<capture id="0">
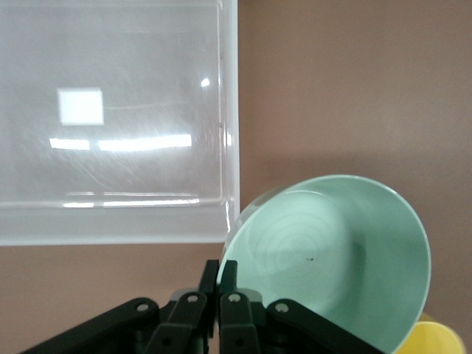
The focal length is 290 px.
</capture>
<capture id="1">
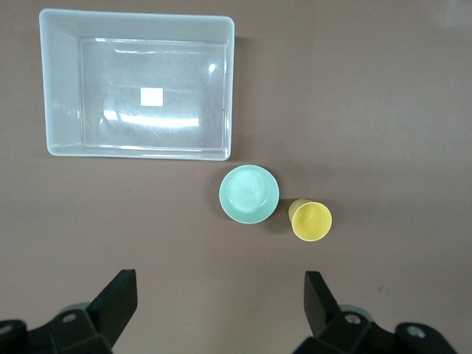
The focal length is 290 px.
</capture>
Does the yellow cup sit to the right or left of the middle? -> Right.
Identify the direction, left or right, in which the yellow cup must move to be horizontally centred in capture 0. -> Left.
